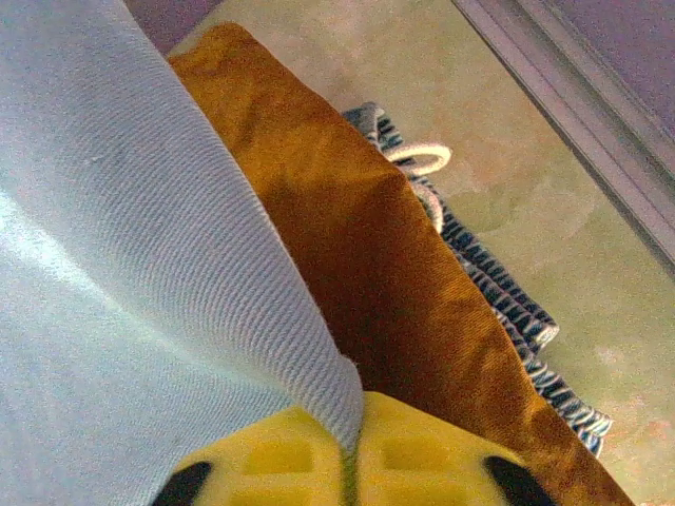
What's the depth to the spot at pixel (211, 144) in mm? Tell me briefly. Roughly 94mm from the viewpoint.
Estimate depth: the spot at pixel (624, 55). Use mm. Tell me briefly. I'd say 222mm.
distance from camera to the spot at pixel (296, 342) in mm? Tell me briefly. That's 80mm.
